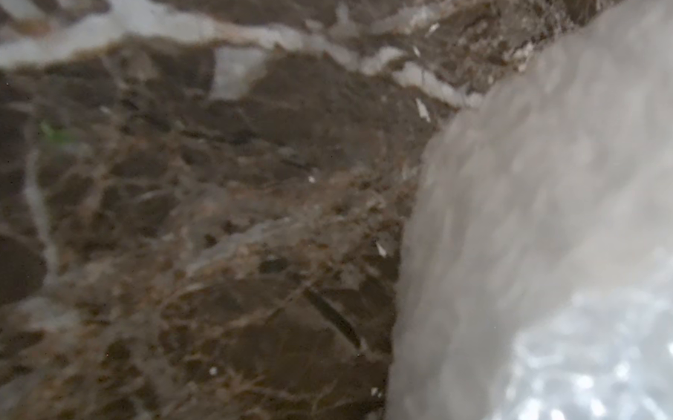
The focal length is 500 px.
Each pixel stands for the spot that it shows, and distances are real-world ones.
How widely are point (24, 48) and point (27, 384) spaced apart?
4.9cm

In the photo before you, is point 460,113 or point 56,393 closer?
point 56,393

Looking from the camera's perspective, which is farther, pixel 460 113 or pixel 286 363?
pixel 460 113

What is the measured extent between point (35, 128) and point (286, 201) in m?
0.04

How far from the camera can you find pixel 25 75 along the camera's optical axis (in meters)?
0.10

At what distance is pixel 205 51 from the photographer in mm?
106

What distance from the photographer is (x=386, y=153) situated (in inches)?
4.62

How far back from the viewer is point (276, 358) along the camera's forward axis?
102 mm

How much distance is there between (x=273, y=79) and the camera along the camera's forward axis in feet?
0.36

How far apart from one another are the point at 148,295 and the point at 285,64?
0.05m

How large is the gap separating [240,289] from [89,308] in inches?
0.92

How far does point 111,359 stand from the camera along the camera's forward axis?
0.09 meters

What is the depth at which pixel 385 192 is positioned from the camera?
0.12 metres

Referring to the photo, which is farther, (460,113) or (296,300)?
(460,113)

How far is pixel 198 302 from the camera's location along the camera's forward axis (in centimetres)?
9.9

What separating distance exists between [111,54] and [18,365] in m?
0.05

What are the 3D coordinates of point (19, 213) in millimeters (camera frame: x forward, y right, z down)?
(92, -47, 1)

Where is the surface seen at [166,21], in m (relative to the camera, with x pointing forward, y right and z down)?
(0.104, -0.028, -0.031)

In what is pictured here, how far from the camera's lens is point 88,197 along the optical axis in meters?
0.10

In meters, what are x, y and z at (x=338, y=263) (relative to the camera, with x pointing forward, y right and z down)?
(0.109, 0.001, 0.011)
